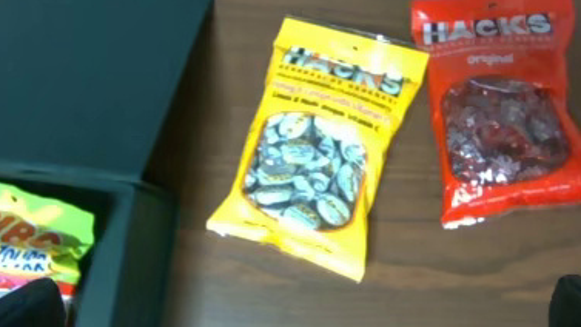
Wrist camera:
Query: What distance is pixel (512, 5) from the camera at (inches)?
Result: Approx. 13.9 inches.
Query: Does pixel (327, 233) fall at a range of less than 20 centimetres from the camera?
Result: No.
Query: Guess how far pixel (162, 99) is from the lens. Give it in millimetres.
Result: Approx. 331 millimetres.
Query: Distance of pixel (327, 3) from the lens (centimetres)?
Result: Approx. 39.1 centimetres.
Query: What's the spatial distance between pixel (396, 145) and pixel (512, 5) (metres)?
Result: Approx. 0.131 metres.
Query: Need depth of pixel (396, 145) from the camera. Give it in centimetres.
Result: Approx. 36.7 centimetres.
